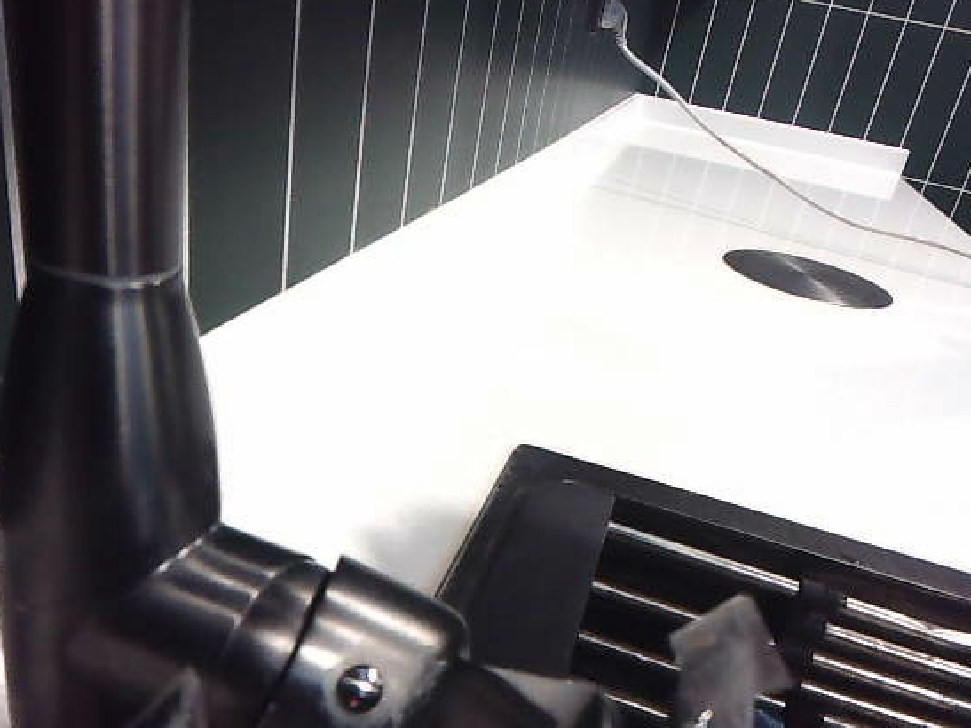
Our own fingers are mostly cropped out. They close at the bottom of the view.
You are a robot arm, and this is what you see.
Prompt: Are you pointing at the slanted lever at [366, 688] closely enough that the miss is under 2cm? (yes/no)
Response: No.

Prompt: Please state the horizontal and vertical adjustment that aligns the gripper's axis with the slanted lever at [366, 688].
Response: Left 1.5cm, down 3.3cm.

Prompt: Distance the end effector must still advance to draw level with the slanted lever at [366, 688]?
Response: 3.5cm.

